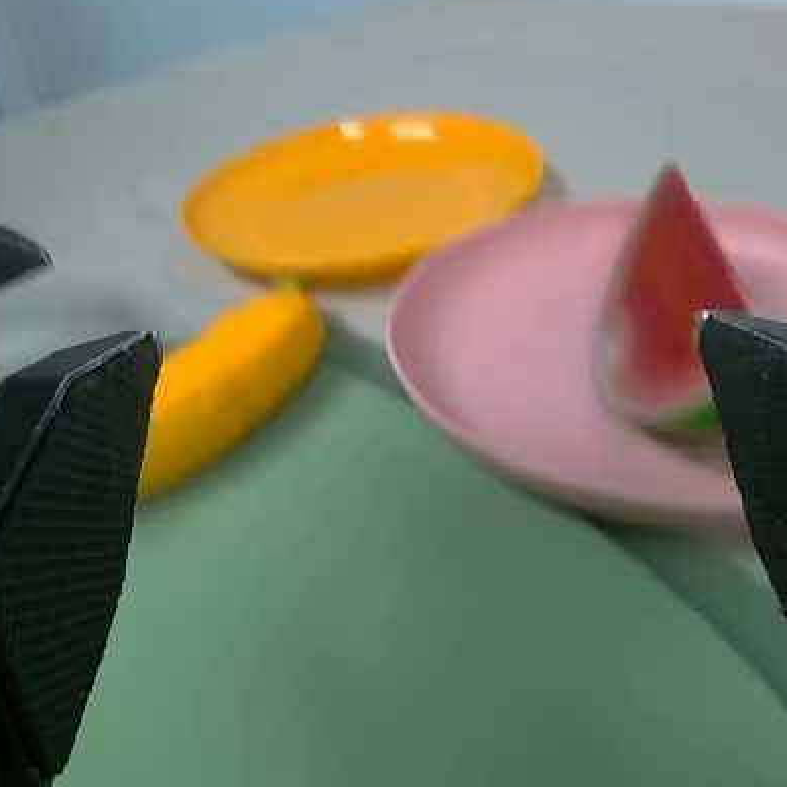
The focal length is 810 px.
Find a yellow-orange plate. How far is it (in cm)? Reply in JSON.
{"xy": [344, 202], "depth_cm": 45.0}
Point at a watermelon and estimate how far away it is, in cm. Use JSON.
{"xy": [674, 273], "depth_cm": 26.1}
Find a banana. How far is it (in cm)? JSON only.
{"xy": [226, 381], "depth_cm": 26.8}
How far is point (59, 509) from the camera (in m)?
0.070
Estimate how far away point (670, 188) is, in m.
0.281
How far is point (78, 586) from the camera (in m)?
0.074
